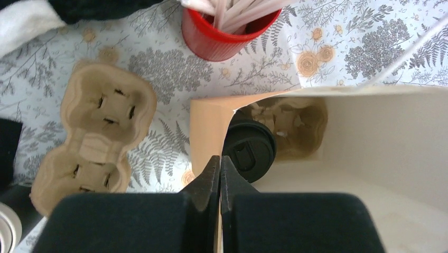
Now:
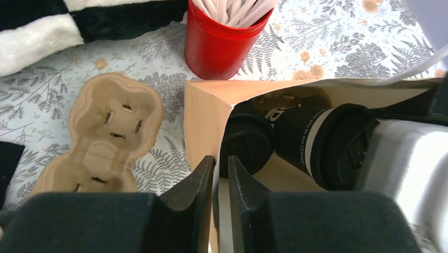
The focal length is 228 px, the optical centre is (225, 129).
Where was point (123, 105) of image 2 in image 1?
[115, 90]
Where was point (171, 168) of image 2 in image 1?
[164, 149]
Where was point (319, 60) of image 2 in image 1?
[332, 39]
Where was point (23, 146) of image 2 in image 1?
[21, 123]
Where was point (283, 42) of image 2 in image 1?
[296, 15]
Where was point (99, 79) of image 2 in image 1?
[87, 70]
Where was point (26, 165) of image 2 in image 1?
[27, 140]
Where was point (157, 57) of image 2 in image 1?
[151, 30]
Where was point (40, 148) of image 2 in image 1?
[38, 125]
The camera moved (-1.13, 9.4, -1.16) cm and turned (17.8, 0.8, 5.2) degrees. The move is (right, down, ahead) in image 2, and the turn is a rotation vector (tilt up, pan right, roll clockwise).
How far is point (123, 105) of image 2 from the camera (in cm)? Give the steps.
Match in image 1: (115, 90)
Lens distortion: small
Without the rotation = (115, 90) rotated by (-17.8, -0.8, -5.2) degrees = (111, 172)
Shift in y = 172 - 105 = 67 px
Pixels from centre = 172 - 129 = 43 px
Depth = (focal length · move down - pixels from centre · move ahead) / shift = (228 · 9.4 - 43 · (-1.16)) / 67 = (2143.2 - (-49.88)) / 67 = 2193.08 / 67 = 32.7 cm
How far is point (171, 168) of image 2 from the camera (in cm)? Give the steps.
Match in image 1: (164, 149)
Lens distortion: small
Without the rotation = (164, 149) rotated by (-17.8, -0.8, -5.2) degrees = (161, 231)
Shift in y = 231 - 168 = 63 px
Pixels from centre = 231 - 129 = 102 px
Depth = (focal length · move down - pixels from centre · move ahead) / shift = (228 · 9.4 - 102 · (-1.16)) / 63 = (2143.2 - (-118.32)) / 63 = 2261.52 / 63 = 35.9 cm
